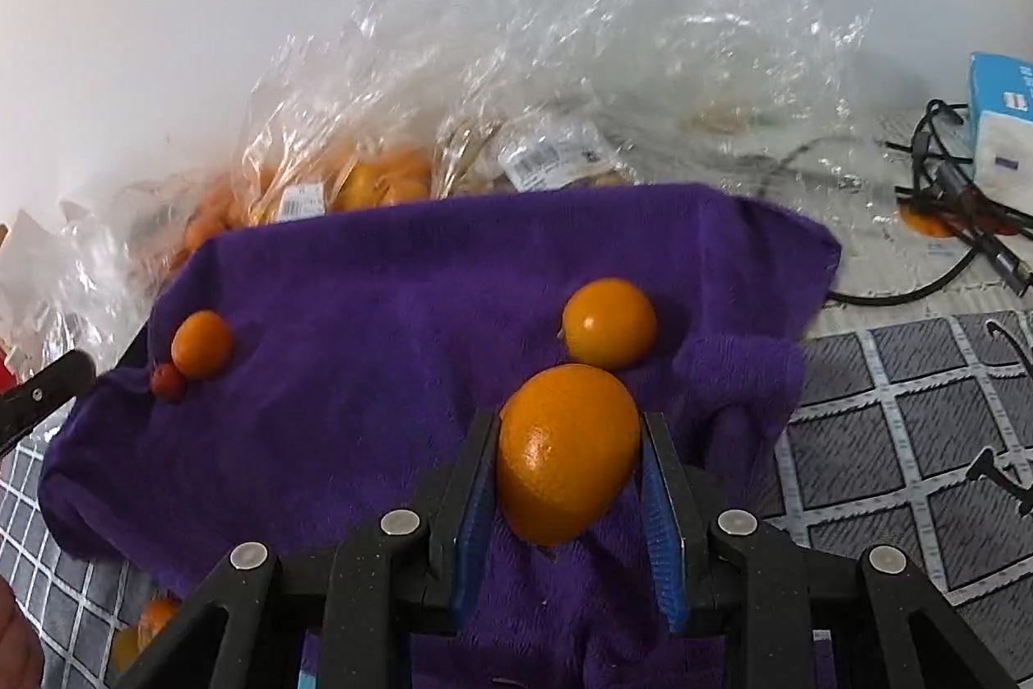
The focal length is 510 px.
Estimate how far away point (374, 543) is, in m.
0.068
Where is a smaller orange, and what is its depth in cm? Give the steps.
Pixel: (609, 324)
Edges: (562, 325), (657, 325)
Apparent size = 657 − 562 = 95 px
Actual size ≈ 3.4 cm
Distance from the camera = focal length × actual size ÷ apparent size = 510 × 3.4 ÷ 95 = 18.3 cm
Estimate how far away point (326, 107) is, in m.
0.316
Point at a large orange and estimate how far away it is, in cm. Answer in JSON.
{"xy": [567, 452], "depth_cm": 9.6}
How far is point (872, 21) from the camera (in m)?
0.285
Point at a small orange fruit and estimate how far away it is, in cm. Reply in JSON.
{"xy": [201, 342], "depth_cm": 22.2}
